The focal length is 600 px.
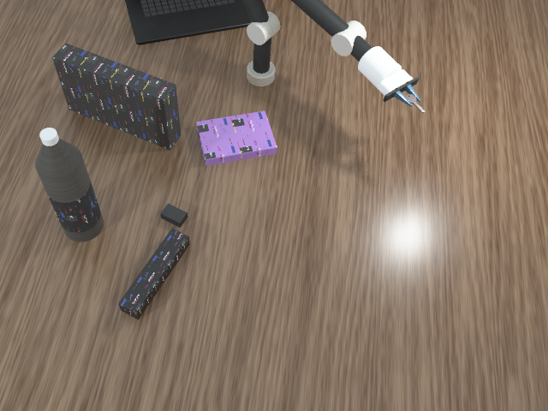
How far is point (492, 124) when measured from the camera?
1.553m

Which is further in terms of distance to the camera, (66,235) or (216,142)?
(216,142)

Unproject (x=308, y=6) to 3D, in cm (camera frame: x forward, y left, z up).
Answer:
(135.2, -7.8, 44.7)

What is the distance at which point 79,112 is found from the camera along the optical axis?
148.7 cm

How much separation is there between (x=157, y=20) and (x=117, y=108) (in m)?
0.410

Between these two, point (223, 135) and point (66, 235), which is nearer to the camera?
point (66, 235)

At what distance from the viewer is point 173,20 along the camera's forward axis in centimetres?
168.4

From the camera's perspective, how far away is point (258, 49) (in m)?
1.492

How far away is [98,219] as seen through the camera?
128.0cm

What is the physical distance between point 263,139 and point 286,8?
0.518 m

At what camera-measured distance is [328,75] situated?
1.616 meters

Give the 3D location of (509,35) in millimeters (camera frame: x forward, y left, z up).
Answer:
(1746, -671, 486)

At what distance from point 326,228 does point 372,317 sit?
22.7cm

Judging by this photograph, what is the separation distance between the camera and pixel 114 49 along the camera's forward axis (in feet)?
5.333

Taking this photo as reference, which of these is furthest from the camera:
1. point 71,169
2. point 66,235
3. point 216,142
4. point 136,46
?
point 136,46

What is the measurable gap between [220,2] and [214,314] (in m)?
0.964

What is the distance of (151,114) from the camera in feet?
4.458

